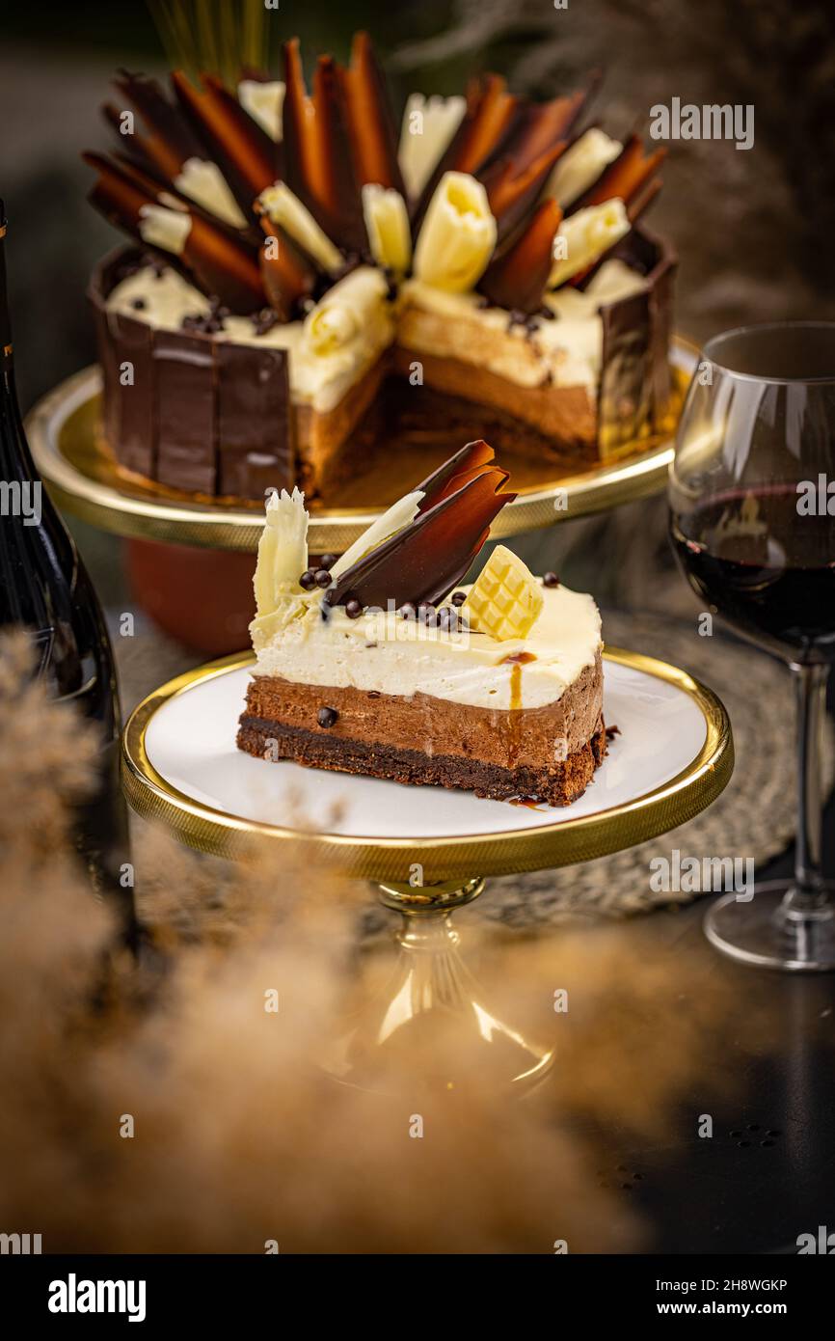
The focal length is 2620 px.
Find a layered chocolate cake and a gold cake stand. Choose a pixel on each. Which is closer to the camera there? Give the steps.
Layered chocolate cake: at (367, 275), depth ~ 116.0 cm
Gold cake stand: at (337, 519), depth ~ 104.6 cm
Depths: 104.6 < 116.0
Closer to the camera: gold cake stand
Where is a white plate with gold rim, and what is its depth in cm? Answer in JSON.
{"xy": [422, 819], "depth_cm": 87.4}
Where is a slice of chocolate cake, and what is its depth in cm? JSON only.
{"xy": [425, 652], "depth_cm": 88.4}
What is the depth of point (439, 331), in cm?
119.7
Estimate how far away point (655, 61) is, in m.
1.442
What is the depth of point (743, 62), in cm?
141.8
